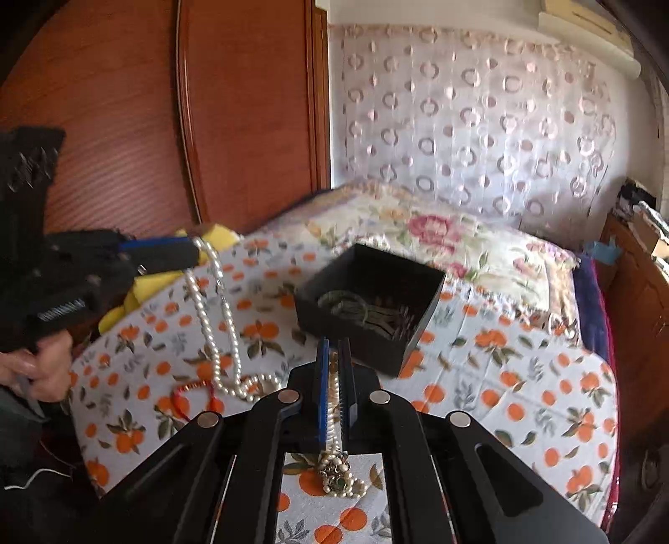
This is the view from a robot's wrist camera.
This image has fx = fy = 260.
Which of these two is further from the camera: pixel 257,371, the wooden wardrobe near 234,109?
The wooden wardrobe near 234,109
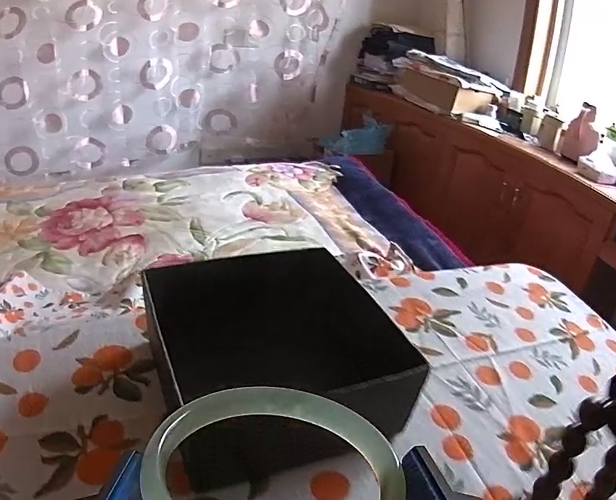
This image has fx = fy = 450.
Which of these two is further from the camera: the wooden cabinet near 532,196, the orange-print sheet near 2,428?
The wooden cabinet
